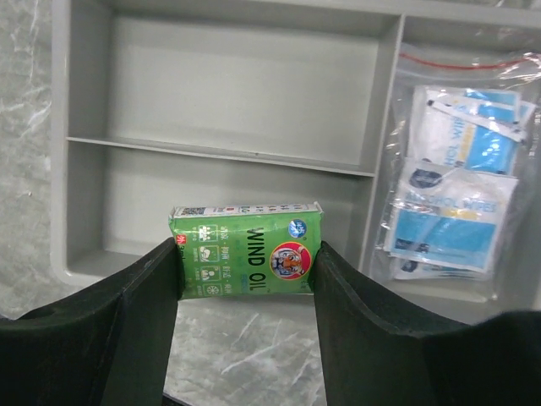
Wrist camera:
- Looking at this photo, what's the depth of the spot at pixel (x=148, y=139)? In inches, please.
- 7.7 in.
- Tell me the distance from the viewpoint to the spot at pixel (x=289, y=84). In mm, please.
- 186 mm.
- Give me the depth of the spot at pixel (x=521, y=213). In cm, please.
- 17.6 cm.
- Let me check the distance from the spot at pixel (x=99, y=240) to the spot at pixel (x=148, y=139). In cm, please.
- 6.4 cm.
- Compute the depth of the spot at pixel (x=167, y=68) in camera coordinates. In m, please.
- 0.189 m.
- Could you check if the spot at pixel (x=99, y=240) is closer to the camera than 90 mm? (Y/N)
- N.
